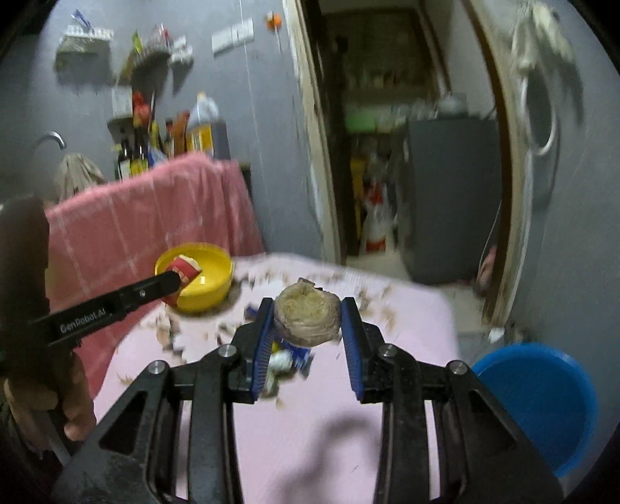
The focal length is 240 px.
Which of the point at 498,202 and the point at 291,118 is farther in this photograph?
the point at 498,202

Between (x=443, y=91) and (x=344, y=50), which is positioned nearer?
(x=443, y=91)

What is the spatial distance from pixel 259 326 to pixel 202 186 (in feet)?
1.653

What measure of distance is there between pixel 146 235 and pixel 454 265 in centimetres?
127.7

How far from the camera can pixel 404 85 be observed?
1490 mm

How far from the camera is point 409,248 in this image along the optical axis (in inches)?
47.88

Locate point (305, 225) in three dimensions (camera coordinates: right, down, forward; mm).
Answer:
(1, -70, 789)

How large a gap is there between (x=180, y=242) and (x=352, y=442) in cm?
46.1

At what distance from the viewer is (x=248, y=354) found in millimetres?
78

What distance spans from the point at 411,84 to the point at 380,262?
1469mm

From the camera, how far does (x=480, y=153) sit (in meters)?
0.832

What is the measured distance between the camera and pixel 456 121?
0.810 meters

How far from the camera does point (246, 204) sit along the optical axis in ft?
2.230

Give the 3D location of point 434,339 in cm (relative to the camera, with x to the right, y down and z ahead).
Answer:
(16.5, 11.9, 25.6)

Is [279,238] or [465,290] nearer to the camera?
[279,238]

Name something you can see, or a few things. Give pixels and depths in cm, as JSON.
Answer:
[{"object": "bench", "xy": [329, 419], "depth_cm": 18.6}]

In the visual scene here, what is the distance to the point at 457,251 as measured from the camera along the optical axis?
1.027 metres

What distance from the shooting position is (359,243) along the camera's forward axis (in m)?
1.701
